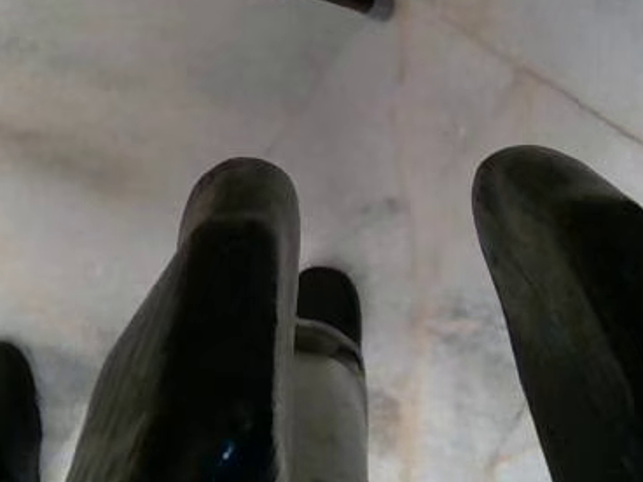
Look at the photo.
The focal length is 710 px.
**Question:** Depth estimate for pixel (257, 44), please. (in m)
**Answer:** Approx. 0.651 m

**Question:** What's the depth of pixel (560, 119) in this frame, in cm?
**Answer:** Approx. 64.6 cm

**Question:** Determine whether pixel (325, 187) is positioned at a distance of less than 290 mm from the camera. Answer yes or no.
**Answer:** No

